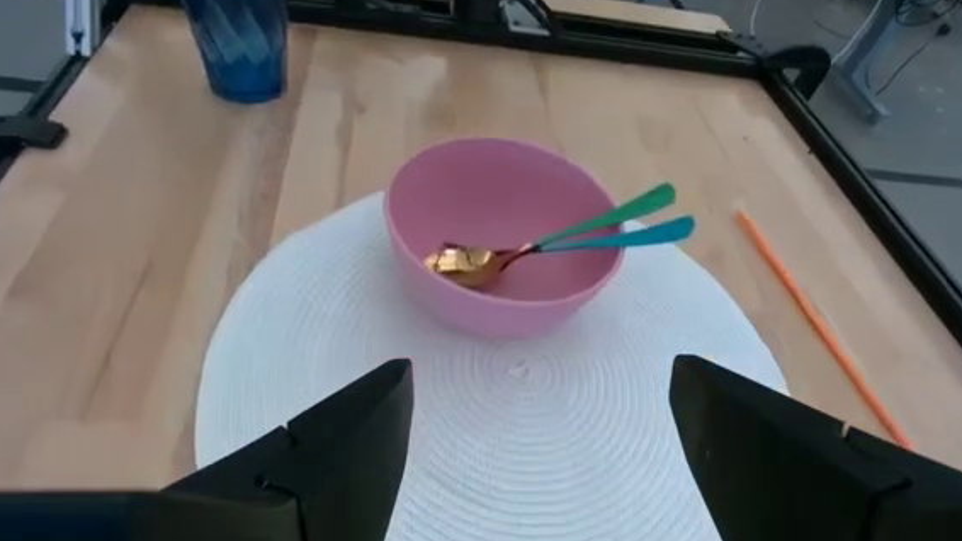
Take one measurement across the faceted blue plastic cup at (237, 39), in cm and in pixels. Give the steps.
True size ≈ 6.8 cm
Edges: (196, 39), (284, 39)
Size in pixels = 284 − 196 = 88 px
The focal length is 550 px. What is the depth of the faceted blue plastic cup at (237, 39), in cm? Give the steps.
Distance from the camera = focal length × true size ÷ size in pixels = 550 × 6.8 ÷ 88 = 42.5 cm
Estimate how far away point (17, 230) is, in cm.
35.2
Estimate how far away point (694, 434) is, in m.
0.095
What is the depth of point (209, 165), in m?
0.422
